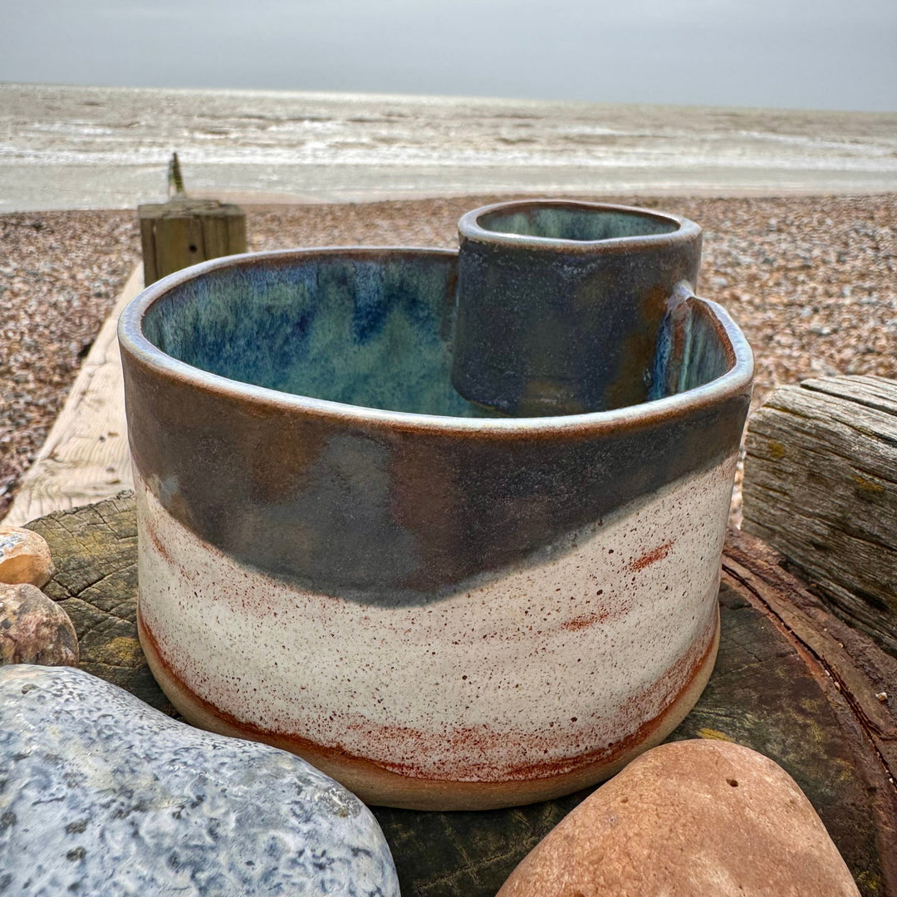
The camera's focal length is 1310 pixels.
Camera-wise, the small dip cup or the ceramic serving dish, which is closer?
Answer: The ceramic serving dish.
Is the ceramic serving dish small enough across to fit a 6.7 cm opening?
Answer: No.
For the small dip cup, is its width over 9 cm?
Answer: No.
